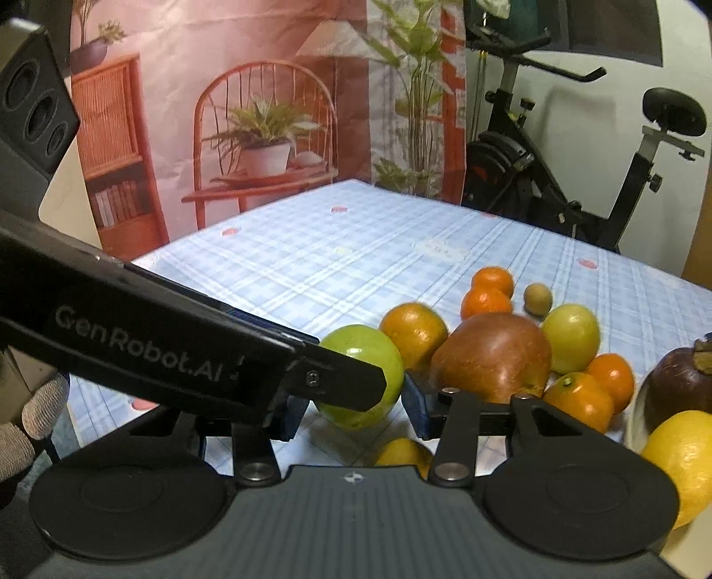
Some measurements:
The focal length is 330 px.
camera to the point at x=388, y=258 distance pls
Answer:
33.8 centimeters
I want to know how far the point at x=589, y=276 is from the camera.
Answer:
30.0 centimeters
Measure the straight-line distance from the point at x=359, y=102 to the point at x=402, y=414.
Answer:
94.4 centimeters
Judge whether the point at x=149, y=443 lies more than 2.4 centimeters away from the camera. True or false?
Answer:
true
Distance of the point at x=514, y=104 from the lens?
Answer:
95.3 centimeters
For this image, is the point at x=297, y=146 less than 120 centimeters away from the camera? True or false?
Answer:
true
